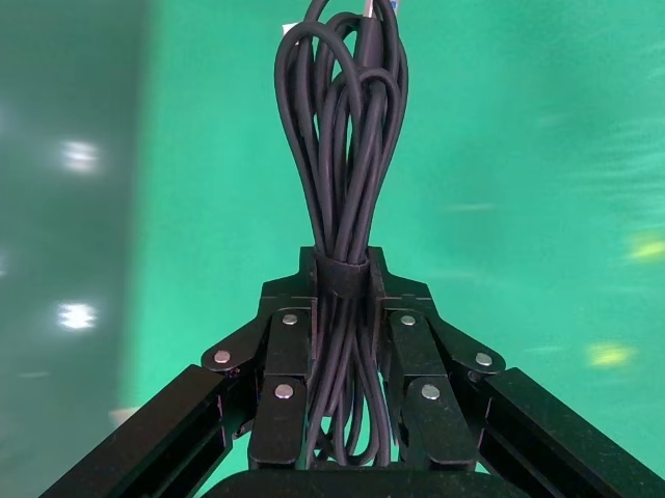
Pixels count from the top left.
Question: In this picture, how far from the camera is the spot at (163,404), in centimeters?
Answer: 9.0 cm

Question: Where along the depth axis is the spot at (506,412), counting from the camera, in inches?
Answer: 3.8 in

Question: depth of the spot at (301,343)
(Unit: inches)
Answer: 4.4 in

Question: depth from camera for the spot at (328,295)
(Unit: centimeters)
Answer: 15.3 cm

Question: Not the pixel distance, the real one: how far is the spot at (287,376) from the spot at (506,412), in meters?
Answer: 0.047 m

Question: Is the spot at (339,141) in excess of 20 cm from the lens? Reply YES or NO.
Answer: NO

